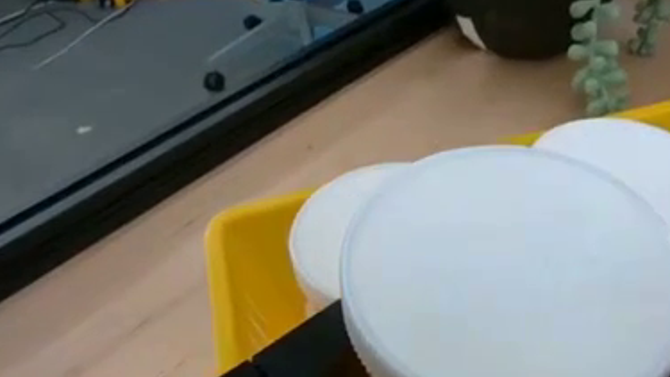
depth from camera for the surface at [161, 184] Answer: 25.1 cm
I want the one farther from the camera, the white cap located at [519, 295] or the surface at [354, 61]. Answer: The surface at [354, 61]
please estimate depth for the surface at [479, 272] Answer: 6.8 cm
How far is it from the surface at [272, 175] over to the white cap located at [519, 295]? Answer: 19.5 cm
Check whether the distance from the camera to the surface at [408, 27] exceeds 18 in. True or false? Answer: False
